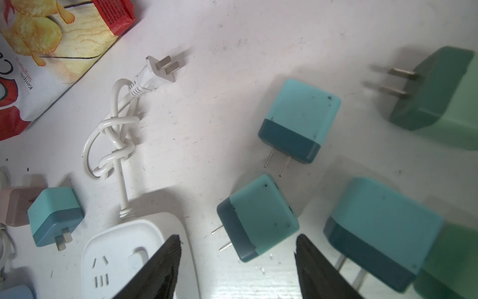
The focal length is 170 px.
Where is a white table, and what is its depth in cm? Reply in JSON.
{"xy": [233, 51], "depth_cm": 16.1}
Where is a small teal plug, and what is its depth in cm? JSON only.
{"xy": [54, 214], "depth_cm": 17.5}
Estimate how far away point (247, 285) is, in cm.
13.4
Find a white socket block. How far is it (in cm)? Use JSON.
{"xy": [134, 254], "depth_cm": 12.9}
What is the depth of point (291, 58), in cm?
14.4
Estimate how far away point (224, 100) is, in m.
0.158
